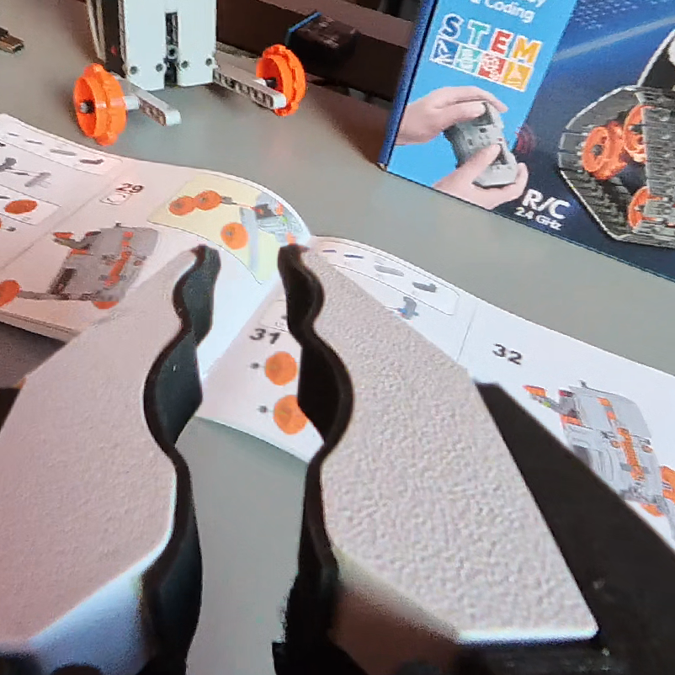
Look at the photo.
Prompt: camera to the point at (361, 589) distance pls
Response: Depth: 2.8in.

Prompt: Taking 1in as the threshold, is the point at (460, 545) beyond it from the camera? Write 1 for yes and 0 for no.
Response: 1

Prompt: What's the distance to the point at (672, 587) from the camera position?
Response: Maybe 2.9in.

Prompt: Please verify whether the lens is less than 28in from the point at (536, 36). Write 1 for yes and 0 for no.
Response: 1

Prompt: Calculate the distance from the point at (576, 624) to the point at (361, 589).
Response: It's about 0.8in.

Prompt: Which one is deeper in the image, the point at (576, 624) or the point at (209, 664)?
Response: Farther: the point at (209, 664)

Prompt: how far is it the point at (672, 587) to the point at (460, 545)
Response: Roughly 0.8in.

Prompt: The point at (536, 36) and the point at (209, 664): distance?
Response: My estimate is 11.4in.

